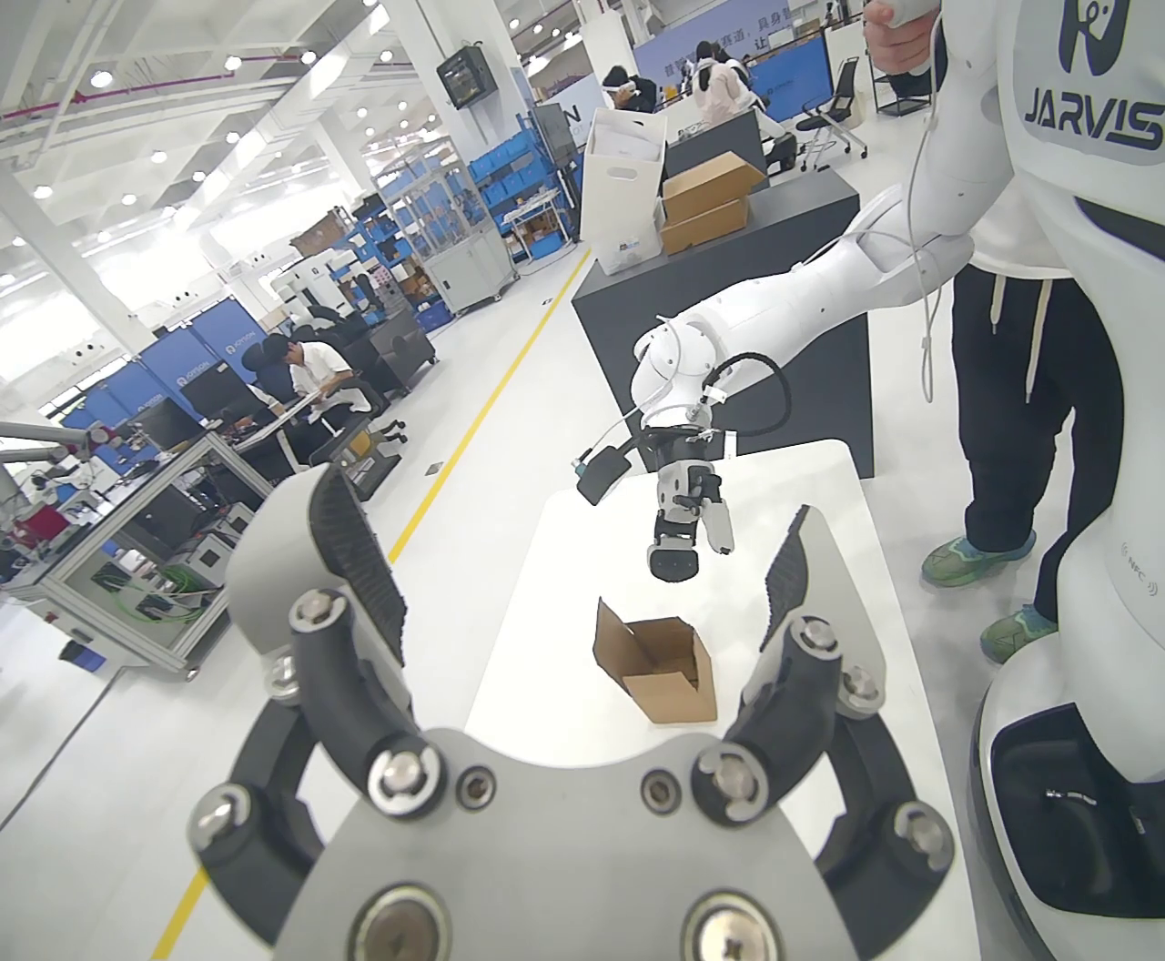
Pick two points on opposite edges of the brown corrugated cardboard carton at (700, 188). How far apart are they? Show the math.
Real size ≈ 22.2 cm
Opposite edges: (664, 203), (753, 167)
Size in the image = √((753 - 664)² + (203 - 167)²) = 96 px
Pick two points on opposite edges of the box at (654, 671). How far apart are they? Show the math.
Real size ≈ 11.6 cm
Opposite edges: (644, 714), (668, 618)
Size in the image = √((668 - 644)² + (714 - 618)²) = 99 px
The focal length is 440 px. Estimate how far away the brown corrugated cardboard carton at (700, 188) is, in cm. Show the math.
Depth = focal length · real size / size in the image = 440 · 22.2 / 96 = 101.8 cm
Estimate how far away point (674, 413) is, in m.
0.48
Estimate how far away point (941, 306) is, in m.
1.92
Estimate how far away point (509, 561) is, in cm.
194.0
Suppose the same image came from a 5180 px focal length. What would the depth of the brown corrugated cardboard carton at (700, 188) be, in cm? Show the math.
Depth = focal length · real size / size in the image = 5180 · 22.2 / 96 = 1197.9 cm
